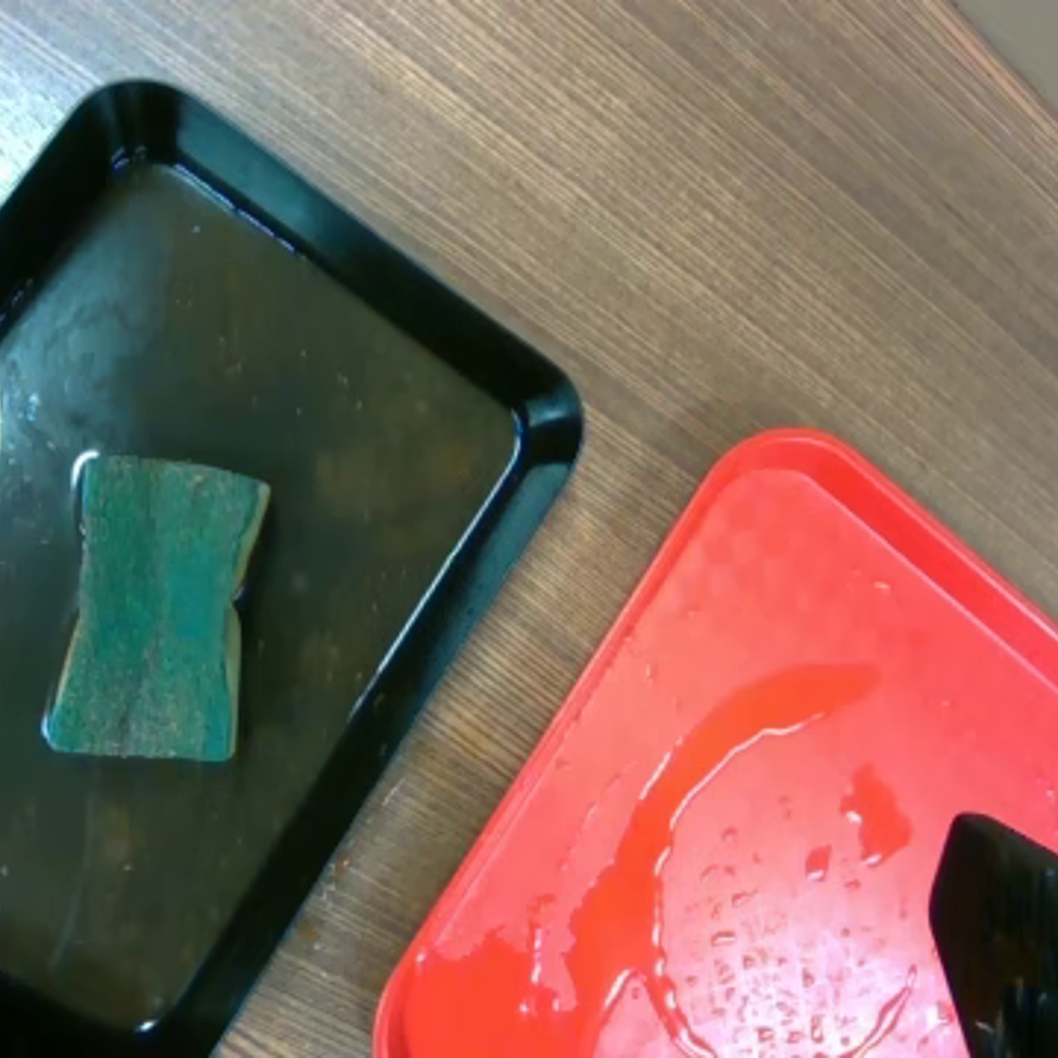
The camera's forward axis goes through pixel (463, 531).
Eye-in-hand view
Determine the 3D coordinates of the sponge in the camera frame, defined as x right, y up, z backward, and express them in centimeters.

-8.9, 0.6, -29.3

